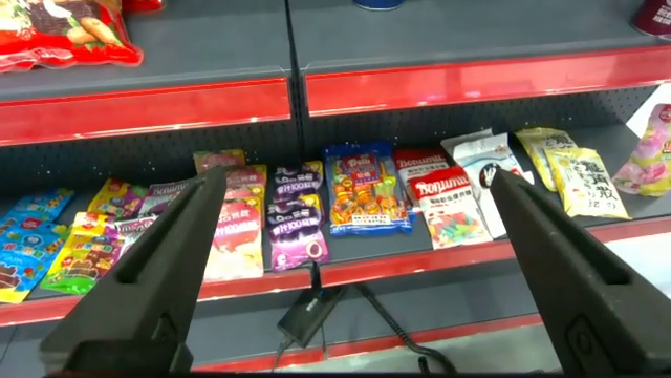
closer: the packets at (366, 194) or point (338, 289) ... The packets at (366, 194).
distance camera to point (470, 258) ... 685 mm.
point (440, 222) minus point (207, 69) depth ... 345 mm.
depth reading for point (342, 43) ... 361 mm.
